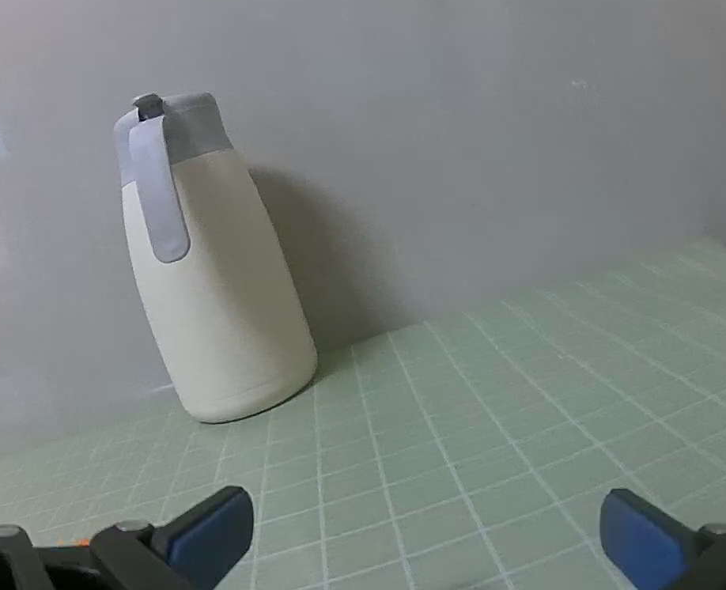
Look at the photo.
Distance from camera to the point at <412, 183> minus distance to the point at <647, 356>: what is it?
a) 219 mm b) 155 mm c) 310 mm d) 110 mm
a
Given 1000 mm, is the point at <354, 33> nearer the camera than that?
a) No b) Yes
b
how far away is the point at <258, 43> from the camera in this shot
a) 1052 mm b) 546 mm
b
